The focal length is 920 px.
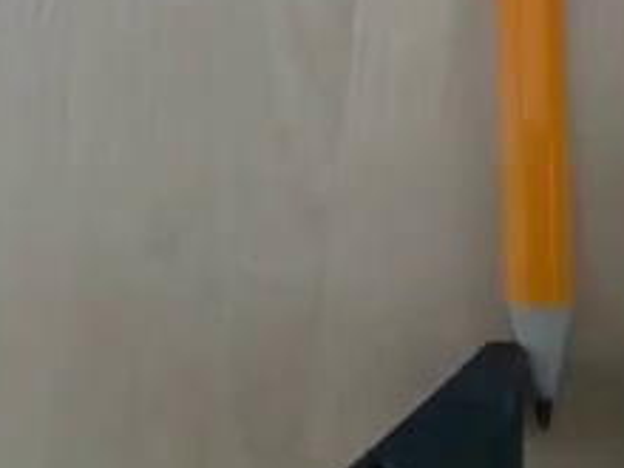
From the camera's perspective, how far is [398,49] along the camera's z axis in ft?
0.328

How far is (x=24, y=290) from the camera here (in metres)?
0.112

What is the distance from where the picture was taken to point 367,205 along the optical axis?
3.99 inches

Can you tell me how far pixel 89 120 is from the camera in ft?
0.358

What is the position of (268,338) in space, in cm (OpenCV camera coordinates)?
(-0.4, 1.2, 10.4)

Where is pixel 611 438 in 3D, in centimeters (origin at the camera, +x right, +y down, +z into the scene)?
(3.2, 2.2, 9.5)

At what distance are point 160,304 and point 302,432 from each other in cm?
2.1

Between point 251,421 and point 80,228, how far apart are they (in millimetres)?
29

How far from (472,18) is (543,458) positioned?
0.159ft

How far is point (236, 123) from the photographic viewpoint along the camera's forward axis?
105 millimetres

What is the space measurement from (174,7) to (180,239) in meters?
0.026

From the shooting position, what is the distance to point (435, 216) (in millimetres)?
99

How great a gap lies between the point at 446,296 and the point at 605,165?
2.2cm

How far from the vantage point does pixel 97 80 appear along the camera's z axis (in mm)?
109

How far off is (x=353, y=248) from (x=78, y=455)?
0.129ft

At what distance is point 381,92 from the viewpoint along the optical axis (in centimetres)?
10.1

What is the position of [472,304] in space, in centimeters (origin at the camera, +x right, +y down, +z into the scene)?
(1.7, 0.8, 9.9)

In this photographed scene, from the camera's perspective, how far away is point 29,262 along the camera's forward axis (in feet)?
0.365
